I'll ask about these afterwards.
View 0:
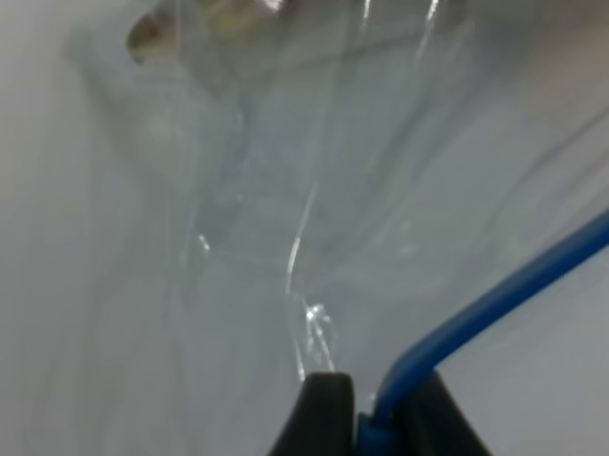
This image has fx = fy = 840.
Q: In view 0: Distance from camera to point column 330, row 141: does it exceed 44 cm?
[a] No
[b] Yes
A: a
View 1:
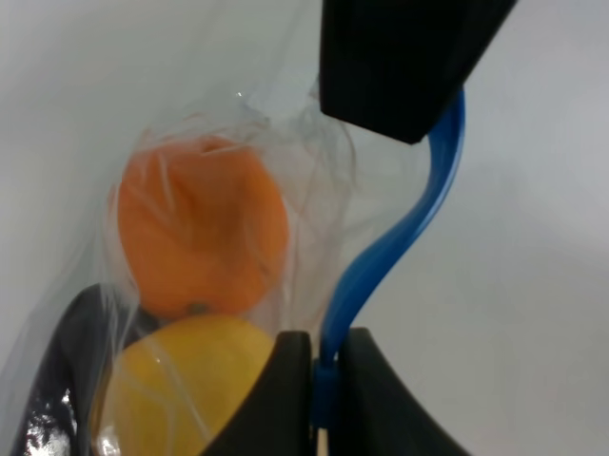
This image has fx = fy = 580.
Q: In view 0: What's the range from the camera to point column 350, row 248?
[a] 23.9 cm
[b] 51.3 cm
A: a
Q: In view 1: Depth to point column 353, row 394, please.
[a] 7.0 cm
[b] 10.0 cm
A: b
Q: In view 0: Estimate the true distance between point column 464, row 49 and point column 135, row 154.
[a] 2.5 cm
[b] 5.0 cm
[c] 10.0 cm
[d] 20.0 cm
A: c
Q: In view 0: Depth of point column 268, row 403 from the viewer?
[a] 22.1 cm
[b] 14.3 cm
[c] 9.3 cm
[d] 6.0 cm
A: a
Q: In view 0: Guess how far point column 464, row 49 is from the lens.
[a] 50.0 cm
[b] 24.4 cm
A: b
